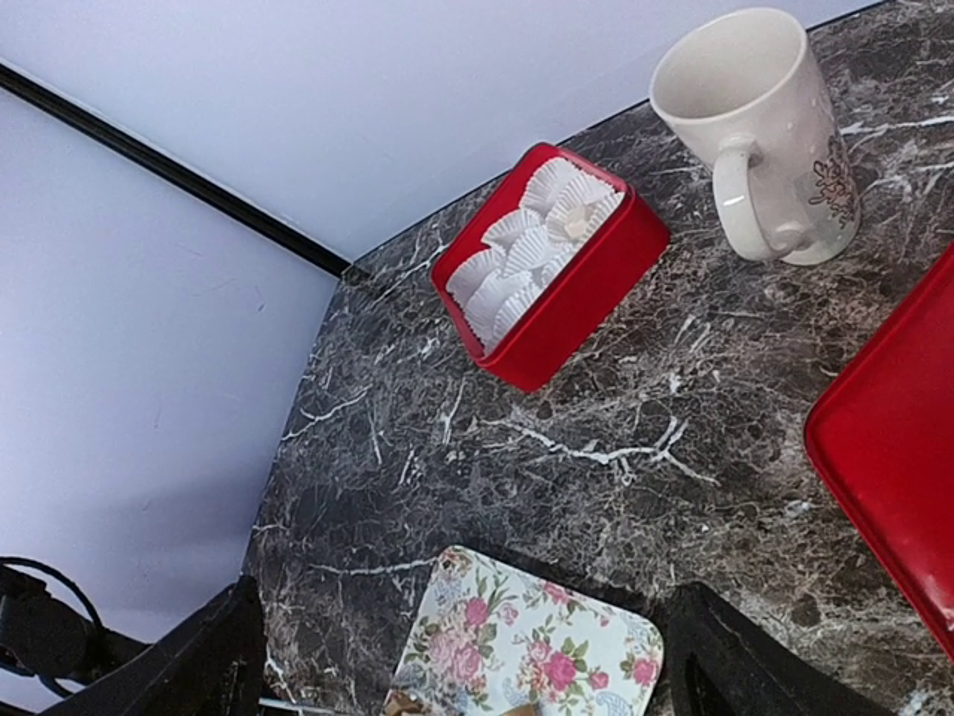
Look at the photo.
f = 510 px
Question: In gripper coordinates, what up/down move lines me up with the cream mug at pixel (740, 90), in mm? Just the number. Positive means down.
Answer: -125

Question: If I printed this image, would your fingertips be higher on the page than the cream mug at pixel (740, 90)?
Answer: no

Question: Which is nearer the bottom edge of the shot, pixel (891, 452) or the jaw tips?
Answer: the jaw tips

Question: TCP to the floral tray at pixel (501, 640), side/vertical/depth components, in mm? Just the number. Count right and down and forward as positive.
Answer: (26, 232, 145)

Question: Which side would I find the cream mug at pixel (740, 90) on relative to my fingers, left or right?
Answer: right

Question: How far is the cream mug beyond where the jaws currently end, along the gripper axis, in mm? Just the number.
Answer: 224

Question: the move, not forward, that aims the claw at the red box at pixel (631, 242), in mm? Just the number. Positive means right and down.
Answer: (123, -11)

